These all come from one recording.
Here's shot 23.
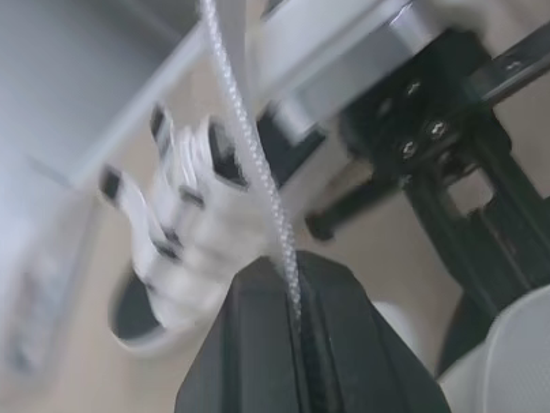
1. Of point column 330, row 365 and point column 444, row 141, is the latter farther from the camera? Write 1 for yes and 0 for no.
1
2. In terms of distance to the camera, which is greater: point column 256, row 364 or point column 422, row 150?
point column 422, row 150
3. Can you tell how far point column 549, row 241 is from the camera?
158 mm
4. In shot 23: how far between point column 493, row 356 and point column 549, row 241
38 mm
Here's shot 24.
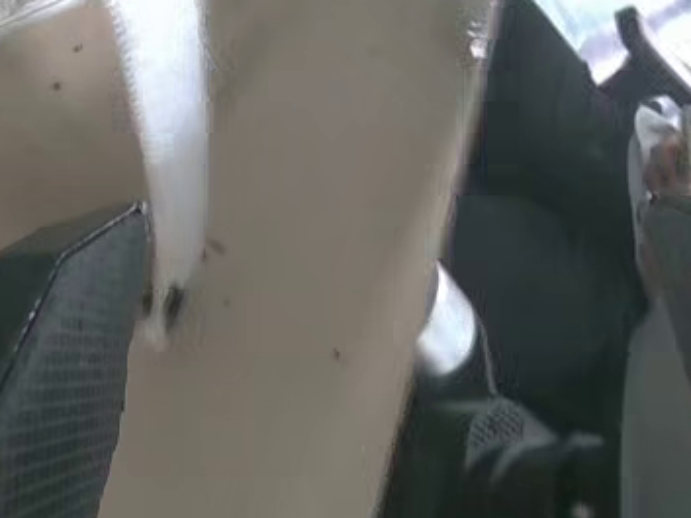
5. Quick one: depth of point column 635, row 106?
1017 mm
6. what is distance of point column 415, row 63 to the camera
244 mm
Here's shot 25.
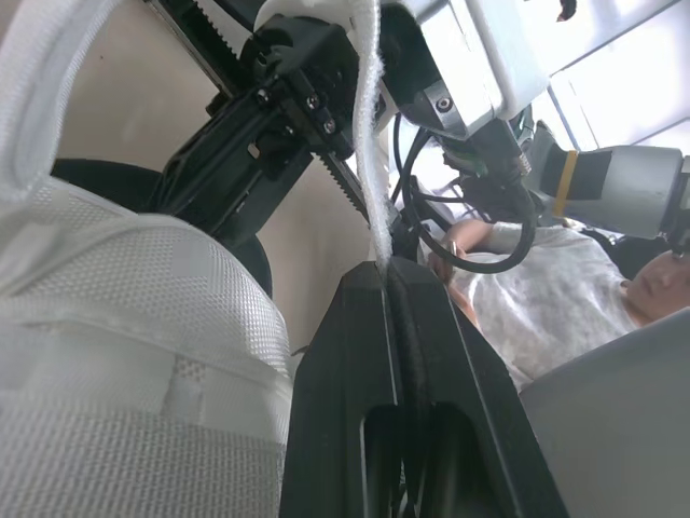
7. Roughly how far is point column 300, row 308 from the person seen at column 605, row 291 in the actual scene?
914 mm
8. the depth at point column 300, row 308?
219 mm
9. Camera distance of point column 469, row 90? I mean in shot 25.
108 mm
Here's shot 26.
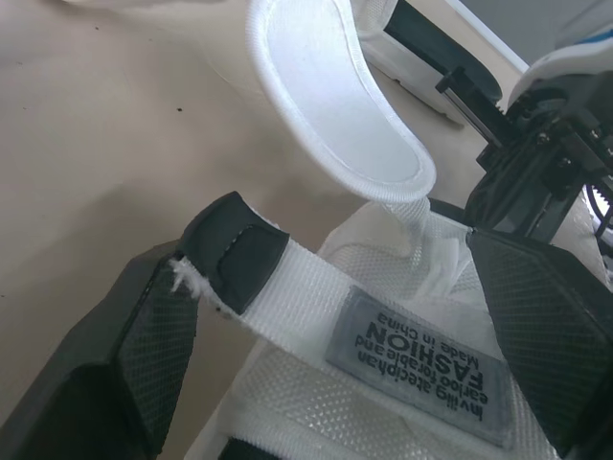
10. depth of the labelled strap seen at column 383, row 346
72 mm
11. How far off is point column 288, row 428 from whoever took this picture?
68 mm
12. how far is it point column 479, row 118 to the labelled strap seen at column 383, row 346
147 mm
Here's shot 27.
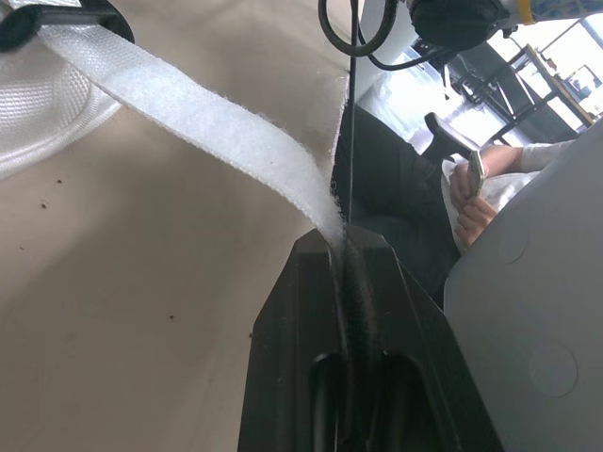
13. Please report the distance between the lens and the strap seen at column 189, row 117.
79 mm
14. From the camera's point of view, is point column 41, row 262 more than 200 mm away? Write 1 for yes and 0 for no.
0
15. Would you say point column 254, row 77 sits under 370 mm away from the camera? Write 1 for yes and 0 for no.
1
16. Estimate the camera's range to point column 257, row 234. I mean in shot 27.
159 mm
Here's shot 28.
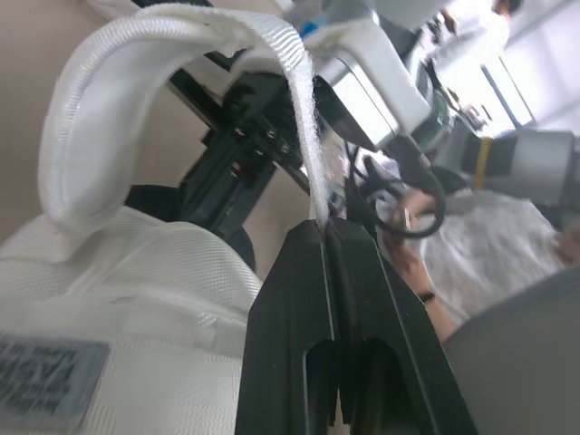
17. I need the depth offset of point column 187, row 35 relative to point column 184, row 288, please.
-29 mm
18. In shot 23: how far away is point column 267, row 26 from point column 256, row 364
95 mm
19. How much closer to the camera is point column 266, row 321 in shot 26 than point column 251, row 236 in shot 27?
86 mm
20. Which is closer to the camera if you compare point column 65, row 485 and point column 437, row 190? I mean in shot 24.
point column 65, row 485
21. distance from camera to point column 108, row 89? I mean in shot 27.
79 mm
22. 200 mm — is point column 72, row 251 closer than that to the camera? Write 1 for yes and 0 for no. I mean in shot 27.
1
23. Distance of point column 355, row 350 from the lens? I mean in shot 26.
71 mm
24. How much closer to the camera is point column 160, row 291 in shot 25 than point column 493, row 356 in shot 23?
60 mm
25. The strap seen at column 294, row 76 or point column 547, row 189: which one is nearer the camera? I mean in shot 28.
the strap seen at column 294, row 76
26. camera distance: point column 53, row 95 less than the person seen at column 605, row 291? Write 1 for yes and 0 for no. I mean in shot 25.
1
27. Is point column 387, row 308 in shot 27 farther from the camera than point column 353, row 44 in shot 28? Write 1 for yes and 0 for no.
0
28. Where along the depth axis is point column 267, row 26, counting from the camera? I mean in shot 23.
135 mm
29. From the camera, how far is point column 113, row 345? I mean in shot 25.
73 mm
